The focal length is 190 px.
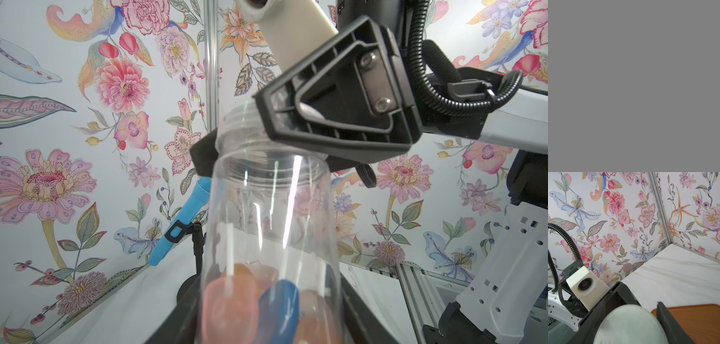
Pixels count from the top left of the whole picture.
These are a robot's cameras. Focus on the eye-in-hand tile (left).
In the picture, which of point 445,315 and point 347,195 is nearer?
point 445,315

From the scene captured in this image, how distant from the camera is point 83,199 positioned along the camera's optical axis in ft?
1.44

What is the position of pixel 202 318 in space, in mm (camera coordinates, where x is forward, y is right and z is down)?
(66, -24, 48)

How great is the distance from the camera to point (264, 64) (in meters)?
0.69

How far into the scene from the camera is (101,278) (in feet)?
1.61

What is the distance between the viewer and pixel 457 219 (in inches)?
22.43

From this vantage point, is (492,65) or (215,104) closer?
(492,65)

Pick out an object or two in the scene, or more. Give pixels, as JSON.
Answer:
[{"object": "jar", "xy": [266, 214]}]

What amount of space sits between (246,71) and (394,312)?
2.708ft

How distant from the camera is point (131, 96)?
508 mm

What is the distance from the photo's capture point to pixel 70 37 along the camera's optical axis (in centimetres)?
38.8

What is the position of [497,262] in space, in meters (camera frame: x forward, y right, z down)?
(0.297, 0.351, 0.139)

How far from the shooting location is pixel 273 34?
123 mm

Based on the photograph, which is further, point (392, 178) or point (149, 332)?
point (392, 178)

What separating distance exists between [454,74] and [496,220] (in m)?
0.65

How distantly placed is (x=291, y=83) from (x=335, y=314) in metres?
0.08

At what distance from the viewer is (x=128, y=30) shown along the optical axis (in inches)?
19.02

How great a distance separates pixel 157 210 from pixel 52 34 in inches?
17.75
